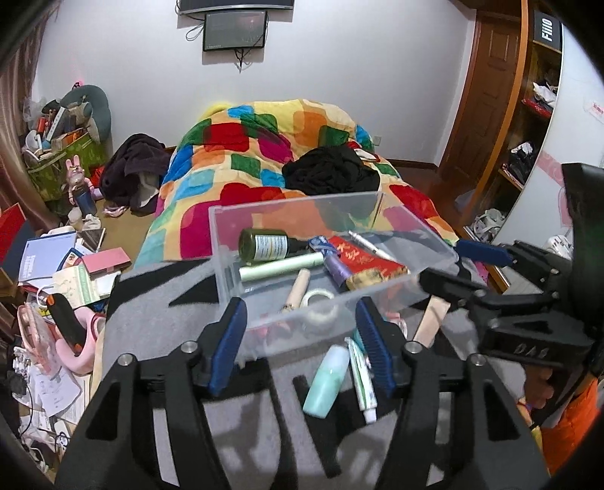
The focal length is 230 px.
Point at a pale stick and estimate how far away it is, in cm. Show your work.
Pixel: (281, 267)
Edges: (240, 275), (323, 258)
Size in the image = sqrt((323 - 240)^2 + (275 - 258)^2) = 85 px
Real size: about 10.5 cm
Distance from the camera = focal length * real size / size in the image = 230 * 10.5 / 85 = 28.4 cm
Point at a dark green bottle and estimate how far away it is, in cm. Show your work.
Pixel: (264, 246)
Edges: (273, 229), (273, 259)
Size in the image = 259 - 229 = 30 px
Real size: about 3.5 cm
Distance from the camera = focal length * real size / size in the image = 230 * 3.5 / 30 = 26.8 cm
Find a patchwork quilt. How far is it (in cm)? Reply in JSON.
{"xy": [242, 151], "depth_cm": 70.0}
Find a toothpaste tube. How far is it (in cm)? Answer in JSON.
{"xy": [361, 377], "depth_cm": 17.5}
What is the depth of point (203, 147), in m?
0.67
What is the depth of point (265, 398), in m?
0.17
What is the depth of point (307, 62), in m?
1.27
